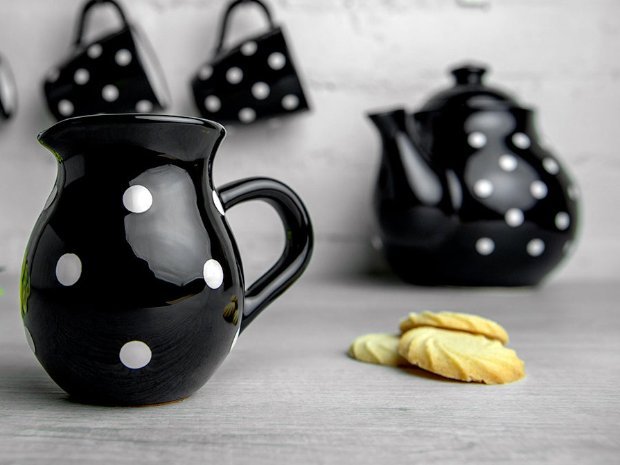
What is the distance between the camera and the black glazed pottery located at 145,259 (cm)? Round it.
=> 43 cm
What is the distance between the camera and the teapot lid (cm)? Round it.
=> 78 cm
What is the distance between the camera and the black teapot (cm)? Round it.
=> 74 cm
